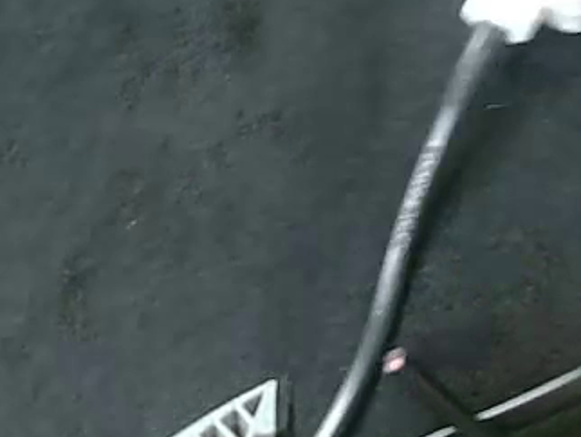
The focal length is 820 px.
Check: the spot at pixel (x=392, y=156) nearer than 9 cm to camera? nope
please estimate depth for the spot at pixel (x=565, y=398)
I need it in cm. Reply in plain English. Estimated at 13.9 cm.
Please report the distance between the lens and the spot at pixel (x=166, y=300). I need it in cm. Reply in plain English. That's 16.3 cm.
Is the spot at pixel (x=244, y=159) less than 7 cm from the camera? nope
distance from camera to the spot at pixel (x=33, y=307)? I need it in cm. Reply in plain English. 17.1 cm or so.
